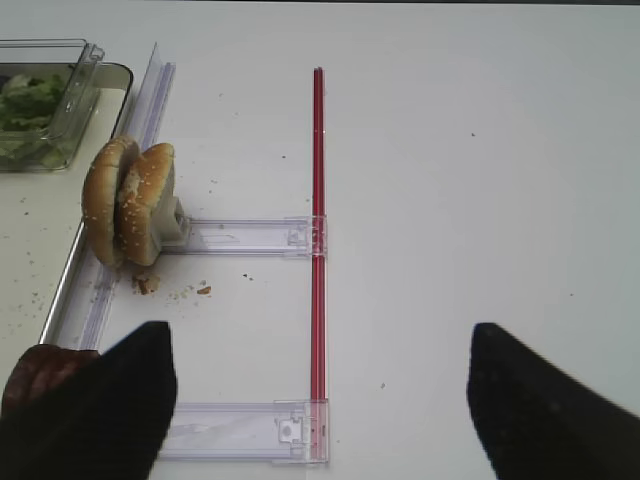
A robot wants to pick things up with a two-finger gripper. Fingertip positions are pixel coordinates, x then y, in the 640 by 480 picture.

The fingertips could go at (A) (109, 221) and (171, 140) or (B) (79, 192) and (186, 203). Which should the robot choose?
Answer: B

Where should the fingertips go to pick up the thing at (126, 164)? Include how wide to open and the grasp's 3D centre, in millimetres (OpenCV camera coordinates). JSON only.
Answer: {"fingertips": [[77, 193], [190, 193]], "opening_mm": 78, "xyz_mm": [-133, -22, 347]}

